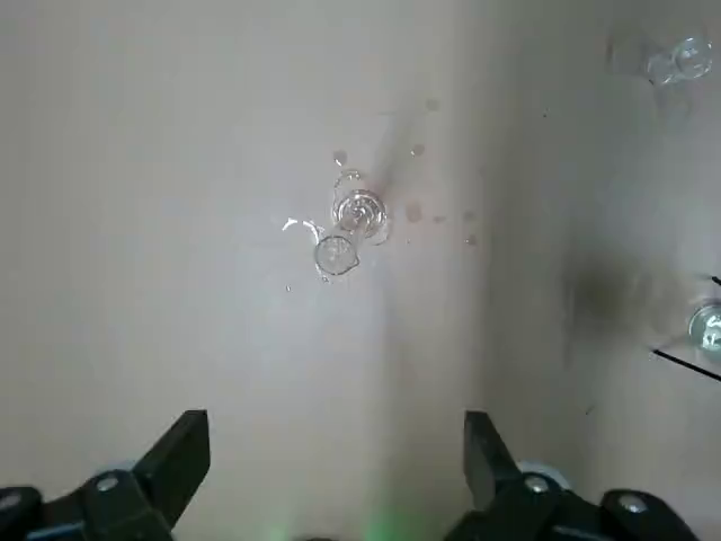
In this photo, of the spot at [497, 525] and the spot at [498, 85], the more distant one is the spot at [498, 85].
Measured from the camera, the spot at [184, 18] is 0.506 m away.
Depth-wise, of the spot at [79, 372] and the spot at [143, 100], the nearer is the spot at [143, 100].
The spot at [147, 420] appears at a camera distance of 0.657 m.
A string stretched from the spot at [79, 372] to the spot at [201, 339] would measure 0.201 m.
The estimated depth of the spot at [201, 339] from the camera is 0.615 m.
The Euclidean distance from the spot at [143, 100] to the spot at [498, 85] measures 0.428 m.
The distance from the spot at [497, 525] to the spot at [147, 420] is 0.699 m.
